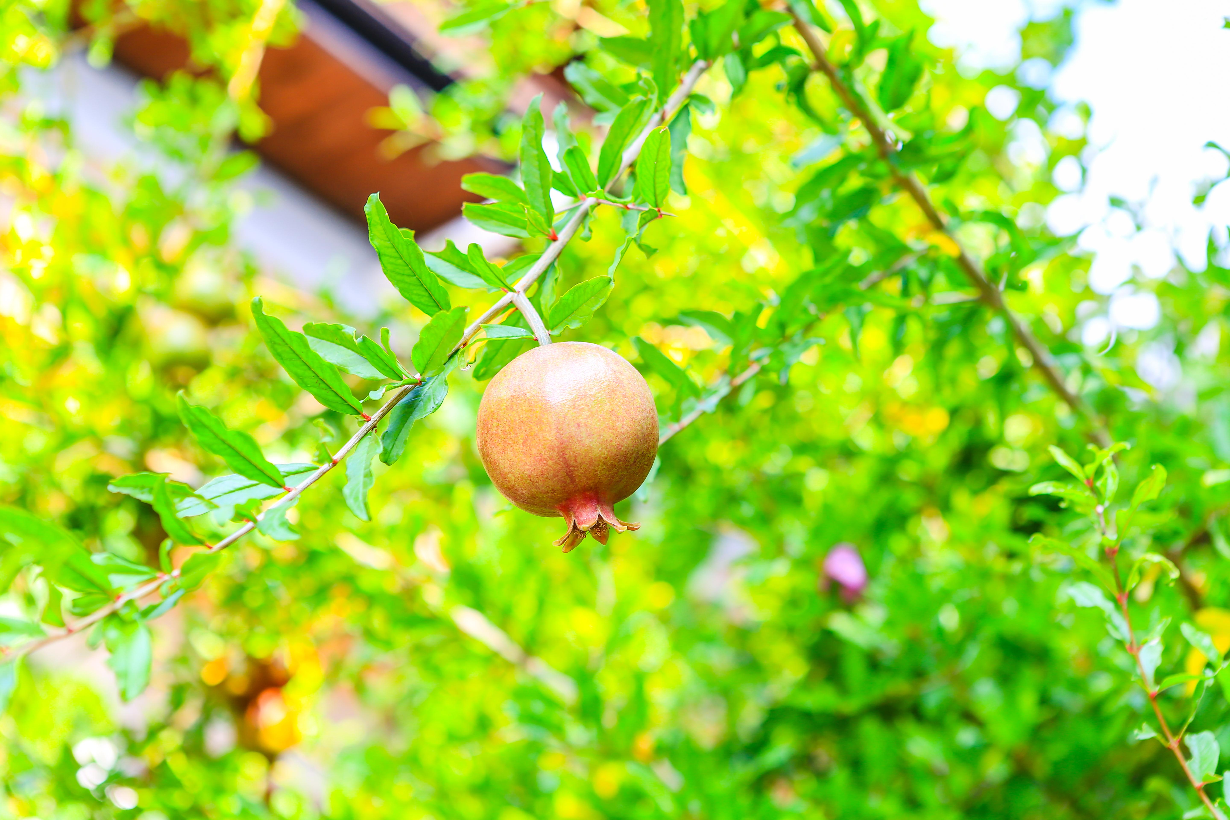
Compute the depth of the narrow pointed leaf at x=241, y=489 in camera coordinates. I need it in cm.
50.5
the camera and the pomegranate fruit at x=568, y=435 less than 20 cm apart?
No.
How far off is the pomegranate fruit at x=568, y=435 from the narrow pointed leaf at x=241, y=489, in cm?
14.4
